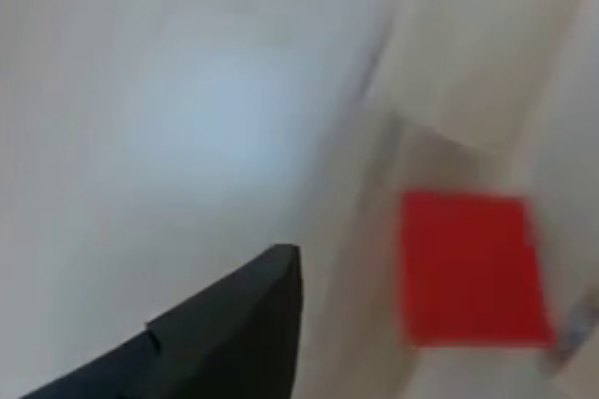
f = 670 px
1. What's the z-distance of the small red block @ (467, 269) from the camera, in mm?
153 mm
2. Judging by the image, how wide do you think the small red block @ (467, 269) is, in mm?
32 mm
